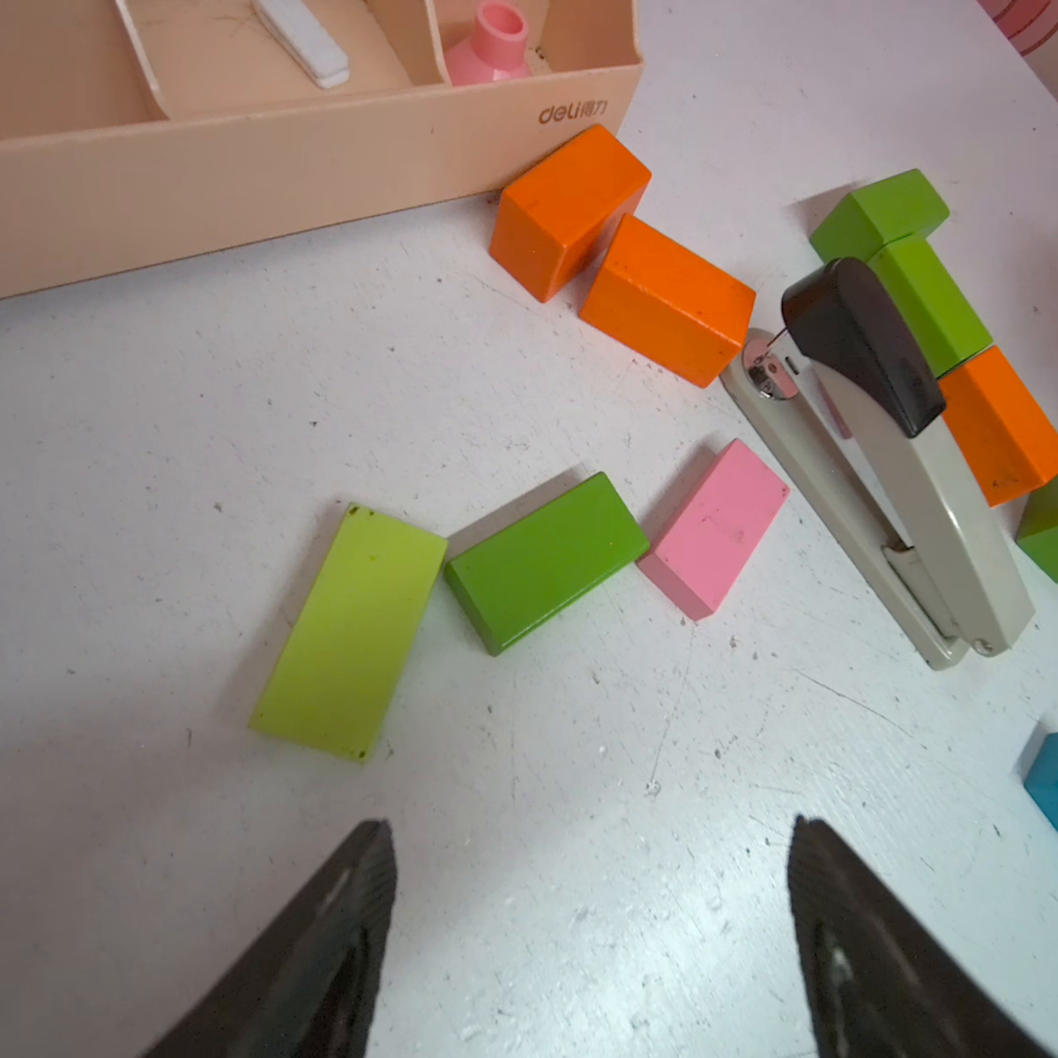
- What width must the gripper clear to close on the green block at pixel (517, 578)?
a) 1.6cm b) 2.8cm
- b) 2.8cm
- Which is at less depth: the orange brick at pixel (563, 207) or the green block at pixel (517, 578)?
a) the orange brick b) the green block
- b) the green block
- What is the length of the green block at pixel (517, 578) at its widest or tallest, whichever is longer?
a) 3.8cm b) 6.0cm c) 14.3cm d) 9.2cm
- b) 6.0cm
